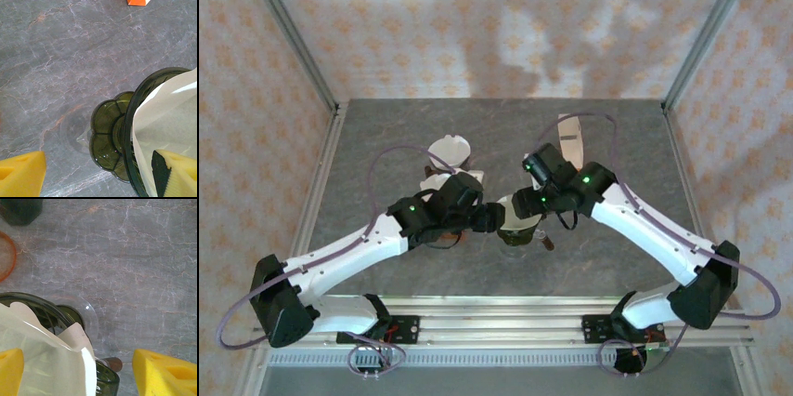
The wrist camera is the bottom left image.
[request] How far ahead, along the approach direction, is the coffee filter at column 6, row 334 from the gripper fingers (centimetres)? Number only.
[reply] 1.7
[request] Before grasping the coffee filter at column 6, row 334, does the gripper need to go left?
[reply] Yes
